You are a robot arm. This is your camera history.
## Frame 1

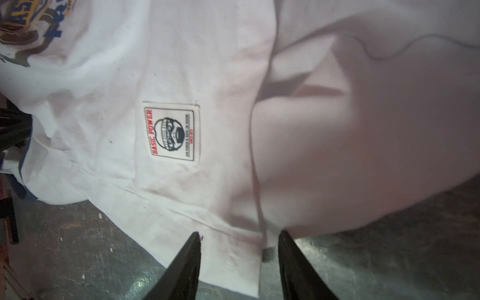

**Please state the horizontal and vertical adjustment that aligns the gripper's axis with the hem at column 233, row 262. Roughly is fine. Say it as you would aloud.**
zero centimetres to the left, then three centimetres down

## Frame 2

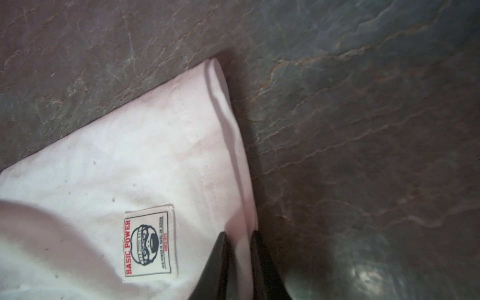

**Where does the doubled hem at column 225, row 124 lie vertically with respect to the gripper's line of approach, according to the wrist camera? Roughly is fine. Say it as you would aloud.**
five centimetres up

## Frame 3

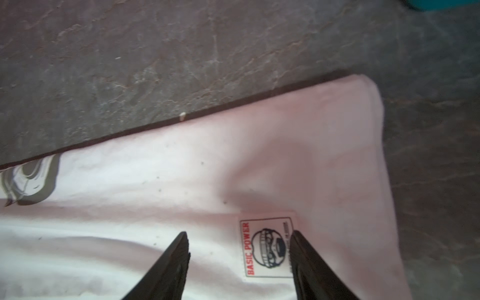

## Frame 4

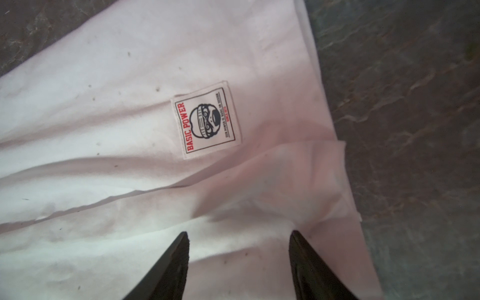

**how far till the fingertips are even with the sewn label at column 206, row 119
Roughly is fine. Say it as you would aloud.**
five centimetres

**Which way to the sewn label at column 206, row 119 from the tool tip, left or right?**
left

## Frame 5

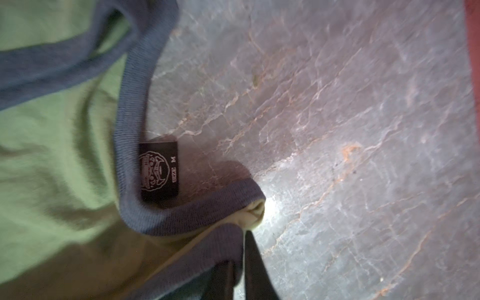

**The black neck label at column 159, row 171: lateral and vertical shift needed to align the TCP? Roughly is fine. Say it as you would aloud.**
six centimetres to the left, then two centimetres up

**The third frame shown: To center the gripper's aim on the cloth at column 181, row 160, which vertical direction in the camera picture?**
up

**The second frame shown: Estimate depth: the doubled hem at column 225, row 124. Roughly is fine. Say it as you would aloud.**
ten centimetres

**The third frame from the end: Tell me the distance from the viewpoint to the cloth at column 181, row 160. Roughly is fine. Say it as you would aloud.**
fourteen centimetres

